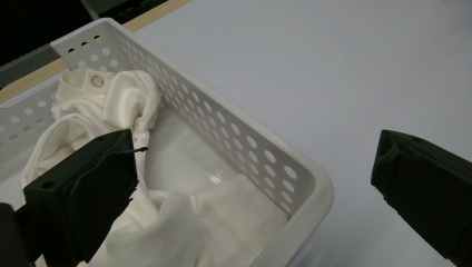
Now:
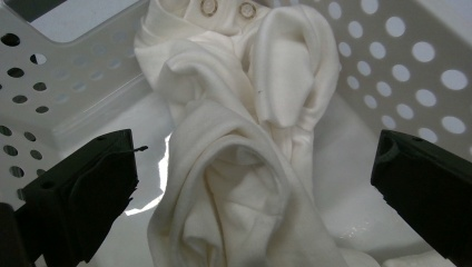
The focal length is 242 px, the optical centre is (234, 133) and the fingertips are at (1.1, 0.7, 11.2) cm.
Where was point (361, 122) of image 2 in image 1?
[189, 128]
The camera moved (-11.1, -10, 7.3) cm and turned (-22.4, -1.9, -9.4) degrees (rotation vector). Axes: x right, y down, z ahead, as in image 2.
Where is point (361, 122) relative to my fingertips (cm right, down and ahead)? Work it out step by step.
Match in image 1: (189, 128)
Lens distortion: small
Corrected for the turn = (189, 128) rotated by (22.4, 1.9, 9.4) degrees = (203, 20)
Disparity in x = 203 − 361 = -158 px
Pixels from centre = 203 − 234 = -31 px
Depth = (focal length × move right − pixels from centre × move ahead) ÷ disparity = (242 × (-11.1) − (-31) × 7.3) ÷ (-158) = (-2686.2 − (-226.3)) ÷ (-158) = -2459.9 ÷ (-158) = 15.6 cm
Right of the camera = (x − centre x) × depth ÷ focal length = (361 − 234) × 15.6 ÷ 242 = 8.2 cm
Down from the camera = (y − centre y) × depth ÷ focal length = (122 − 133) × 15.6 ÷ 242 = -0.7 cm
From the fingertips = (right, down, depth) − fingertips = (8.2, -0.7, 15.6) − (1.1, 0.7, 11.2) = (7.1, -1.4, 4.4) cm
Would the fingertips close on that exact spot? no
